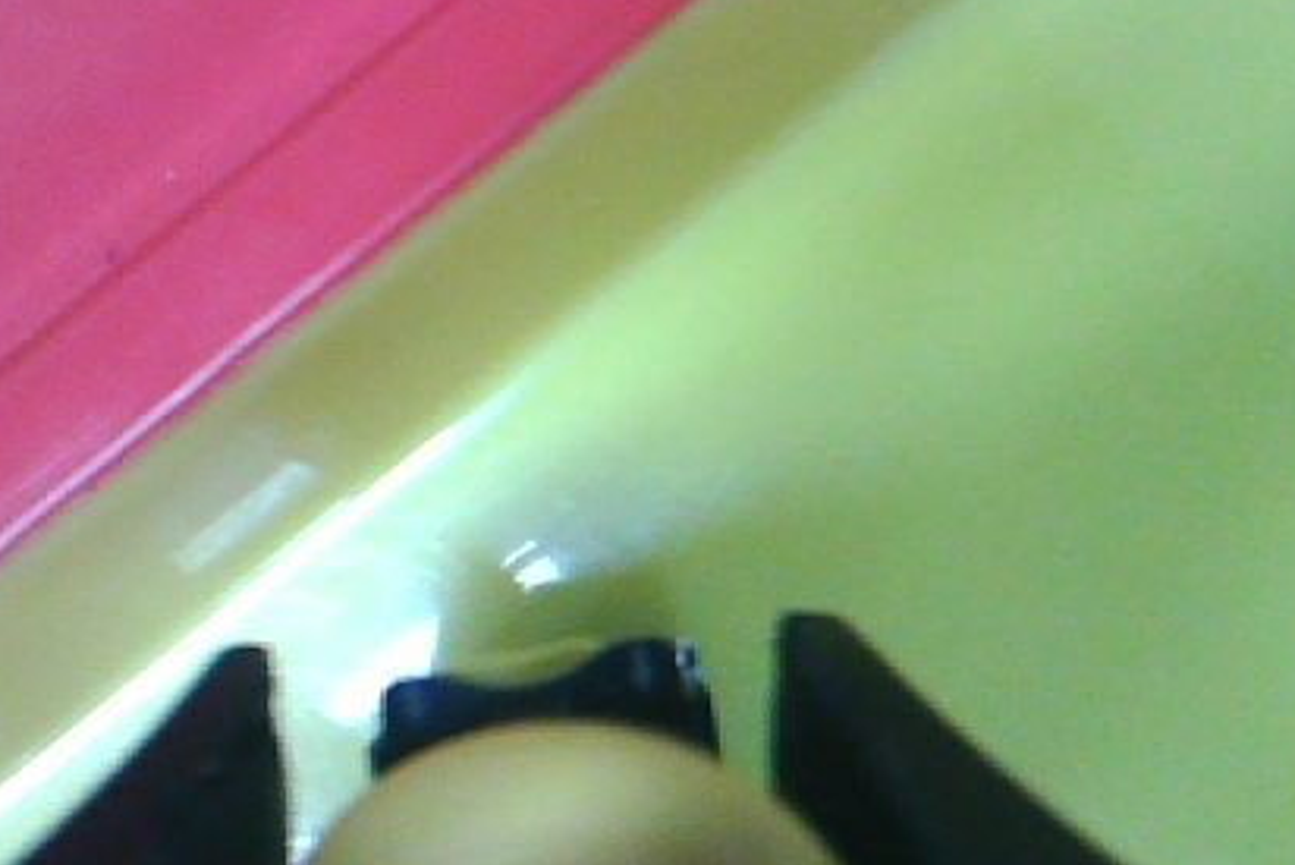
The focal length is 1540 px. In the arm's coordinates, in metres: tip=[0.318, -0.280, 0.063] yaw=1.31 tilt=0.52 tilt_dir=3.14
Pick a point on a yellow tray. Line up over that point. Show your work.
Yellow tray: at (1023, 287)
Going straight down, the gripper lands at: (554, 753)
Error right in the image: about 0.043 m
Error up in the image: about 0.040 m
Image right, in the arm's axes = (cos(yaw), sin(yaw)) = (cos(1.31), sin(1.31)) = (0.258, 0.966)
Image up, in the arm's axes = (-sin(yaw), cos(yaw)) = (-0.966, 0.258)
Move = error right * image right + error up * image up = 0.043 * (0.258, 0.966) + 0.040 * (-0.966, 0.258) = (-0.028, 0.052) m
Goal = tip + move = (0.318, -0.280) + (-0.028, 0.052) = (0.290, -0.228) m
Distance to move = sqrt((-0.028)^2 + 0.052^2) = 0.059 m
Already lined up (within 0.02 m)? 0.059 >= 0.02, so no
